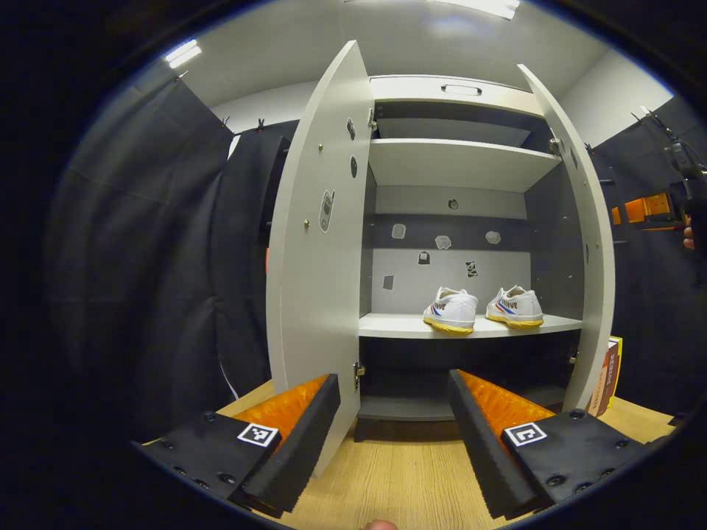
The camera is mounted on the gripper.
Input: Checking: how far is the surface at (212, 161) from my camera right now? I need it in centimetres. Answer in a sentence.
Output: The photo places the surface at (212, 161) at a depth of 90.2 centimetres.
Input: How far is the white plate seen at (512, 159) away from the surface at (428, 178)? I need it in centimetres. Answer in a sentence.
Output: I can't spot any white plate.
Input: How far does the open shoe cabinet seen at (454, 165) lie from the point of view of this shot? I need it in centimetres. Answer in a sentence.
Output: From the lens, the open shoe cabinet seen at (454, 165) is about 54.2 centimetres away.
